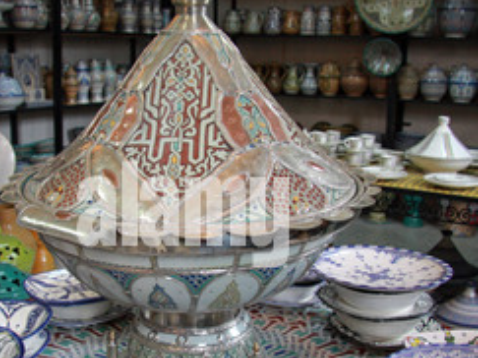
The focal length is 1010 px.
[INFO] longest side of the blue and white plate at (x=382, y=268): 0.26 meters
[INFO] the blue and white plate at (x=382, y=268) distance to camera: 1.90 meters
